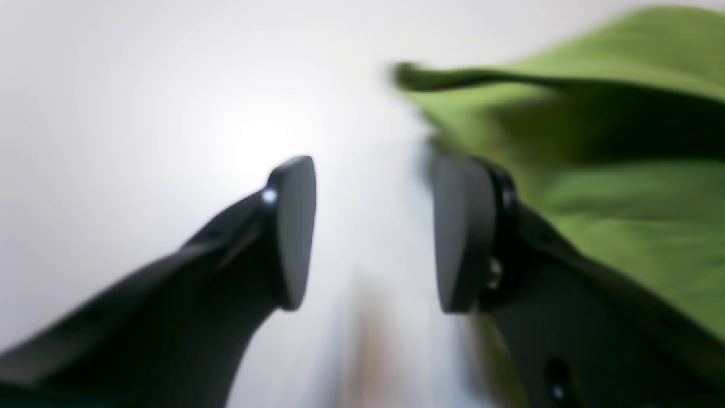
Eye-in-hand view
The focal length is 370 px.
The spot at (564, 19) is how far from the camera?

8.1 in

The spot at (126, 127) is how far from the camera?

7.6 in

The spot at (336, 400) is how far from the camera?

6.1 in

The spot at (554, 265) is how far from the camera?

2.7 in

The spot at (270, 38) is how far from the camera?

8.1 in

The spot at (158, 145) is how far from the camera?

7.5 in

